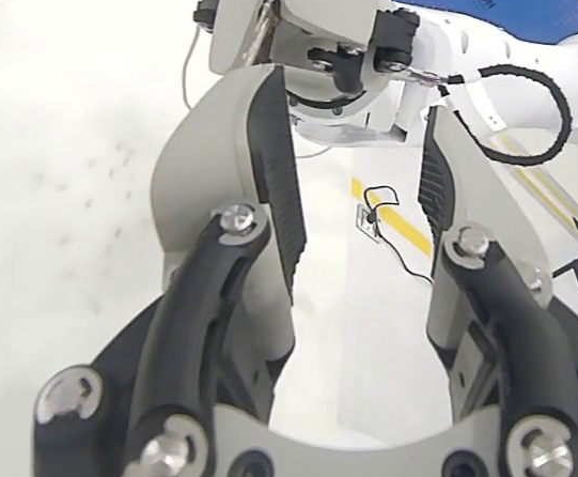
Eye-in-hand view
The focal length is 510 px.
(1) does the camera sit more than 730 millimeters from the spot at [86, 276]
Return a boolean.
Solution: False
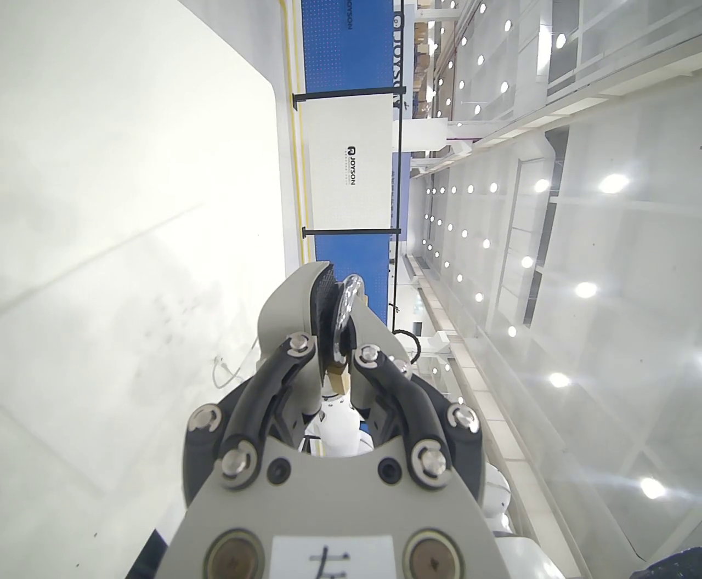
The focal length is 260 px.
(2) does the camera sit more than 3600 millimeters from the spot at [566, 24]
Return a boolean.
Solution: True
